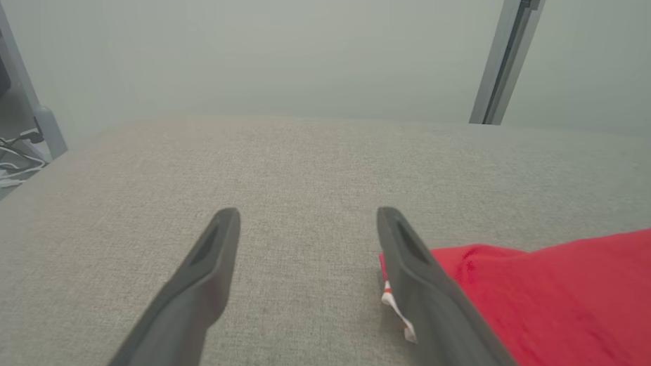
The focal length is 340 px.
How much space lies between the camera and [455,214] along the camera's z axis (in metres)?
0.26

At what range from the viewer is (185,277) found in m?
0.07

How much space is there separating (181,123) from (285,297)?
289mm

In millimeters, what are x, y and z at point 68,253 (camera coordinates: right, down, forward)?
(-171, 47, 221)

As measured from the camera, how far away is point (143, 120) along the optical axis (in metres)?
0.42

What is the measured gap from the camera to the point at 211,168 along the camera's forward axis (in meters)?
0.31

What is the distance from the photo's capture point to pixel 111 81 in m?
0.70

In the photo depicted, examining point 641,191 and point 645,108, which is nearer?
point 641,191

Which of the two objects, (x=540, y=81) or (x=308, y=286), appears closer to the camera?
(x=308, y=286)

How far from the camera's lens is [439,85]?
2.237 ft

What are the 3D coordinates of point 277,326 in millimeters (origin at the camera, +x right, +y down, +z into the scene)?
(-25, 76, 179)

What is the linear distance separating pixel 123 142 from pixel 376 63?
1.546 feet

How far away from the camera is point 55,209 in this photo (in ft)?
0.86

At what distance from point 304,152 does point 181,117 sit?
18.6cm

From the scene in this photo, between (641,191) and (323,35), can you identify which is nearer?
(641,191)

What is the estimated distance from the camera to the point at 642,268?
0.18 meters

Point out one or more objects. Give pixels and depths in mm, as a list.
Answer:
- garment [609,324]: 159 mm

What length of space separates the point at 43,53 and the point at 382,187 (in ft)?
2.54
